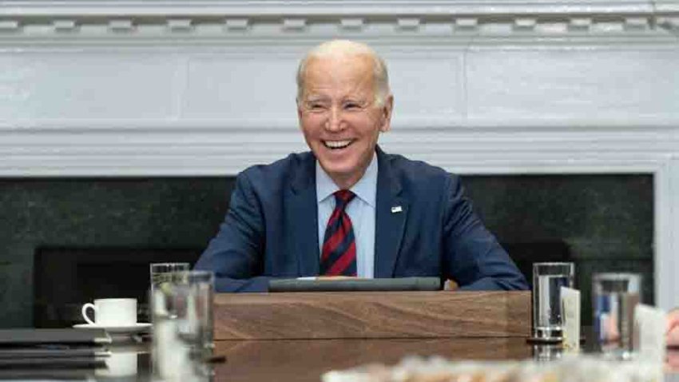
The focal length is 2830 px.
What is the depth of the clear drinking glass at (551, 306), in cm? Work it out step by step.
Edges: (553, 261), (552, 341)
Actual size ≈ 12.4 cm
Apparent size = sqrt((553 - 552)^2 + (341 - 261)^2) = 80 px
Distance = focal length * actual size / apparent size = 2830 * 12.4 / 80 = 438.6 cm
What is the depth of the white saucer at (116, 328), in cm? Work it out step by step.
Edges: (73, 328), (150, 328)
Actual size ≈ 13.6 cm
Apparent size = 150 - 73 = 77 px
Distance = focal length * actual size / apparent size = 2830 * 13.6 / 77 = 499.8 cm
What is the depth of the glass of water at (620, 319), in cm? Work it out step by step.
Edges: (617, 272), (617, 355)
Actual size ≈ 8.8 cm
Apparent size = 355 - 272 = 83 px
Distance = focal length * actual size / apparent size = 2830 * 8.8 / 83 = 300.0 cm
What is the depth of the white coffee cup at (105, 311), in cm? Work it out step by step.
Edges: (81, 311), (137, 311)
Actual size ≈ 10.3 cm
Apparent size = 137 - 81 = 56 px
Distance = focal length * actual size / apparent size = 2830 * 10.3 / 56 = 520.5 cm
